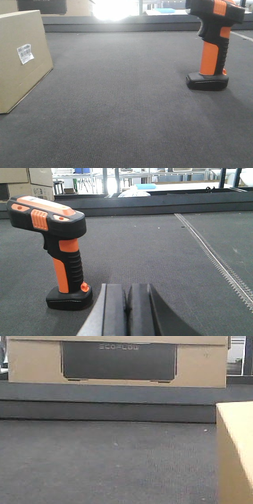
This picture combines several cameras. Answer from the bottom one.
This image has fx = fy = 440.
The estimated width of the dark printed panel at (119, 361) is 7.4 cm.
The camera sees the dark printed panel at (119, 361) at a depth of 93.8 cm.
The estimate for the length of the dark printed panel at (119, 361) is 24.0 cm.
